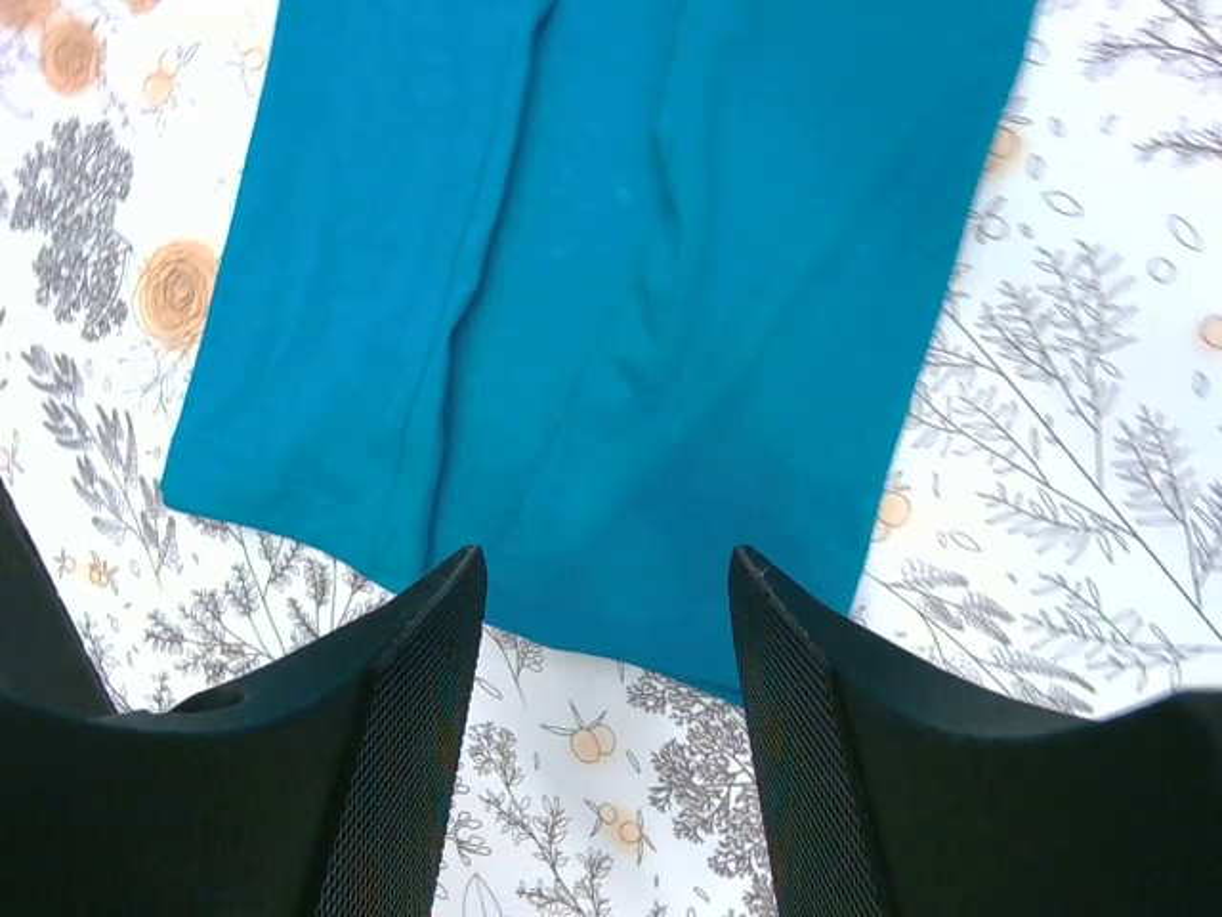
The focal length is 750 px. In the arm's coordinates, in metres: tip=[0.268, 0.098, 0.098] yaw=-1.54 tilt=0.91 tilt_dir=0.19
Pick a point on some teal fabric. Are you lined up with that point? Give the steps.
Teal fabric: pixel (673, 373)
Spot straight below the gripper: (664, 536)
Gap right in the image ≈ 0.003 m
Gap up in the image ≈ 0.049 m
Image right, in the arm's axes = (cos(yaw), sin(yaw)) = (cos(-1.54), sin(-1.54)) = (0.031, -1.000)
Image up, in the arm's axes = (-sin(yaw), cos(yaw)) = (1.000, 0.031)
Move = gap right × image right + gap up × image up = 0.003 × (0.031, -1.000) + 0.049 × (1.000, 0.031) = (0.049, -0.001) m
Target = tip + move = (0.268, 0.098) + (0.049, -0.001) = (0.317, 0.097) m
Length of the move = √(0.049² + (-0.001)²) = 0.049 m
Lined up (within 0.02 m)? 0.049 ≥ 0.02, so no
